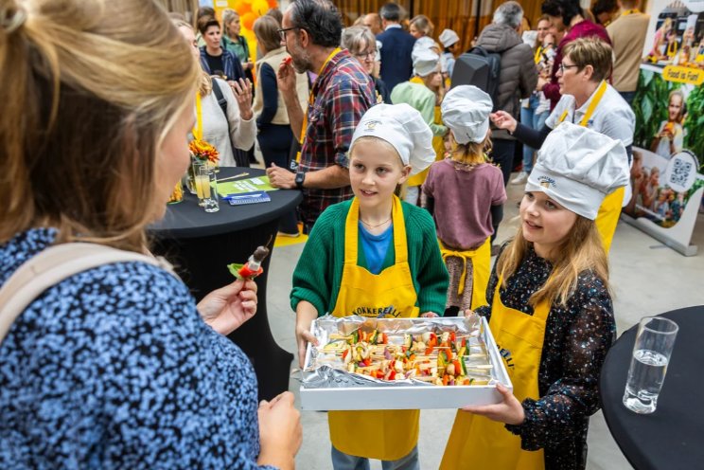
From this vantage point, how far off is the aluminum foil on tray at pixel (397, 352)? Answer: Approx. 1.51 m
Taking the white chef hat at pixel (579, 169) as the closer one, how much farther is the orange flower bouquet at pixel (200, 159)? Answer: Approx. 0.47 m
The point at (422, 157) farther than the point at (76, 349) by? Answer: Approx. 0.92 m
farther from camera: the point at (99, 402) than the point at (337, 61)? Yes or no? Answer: No
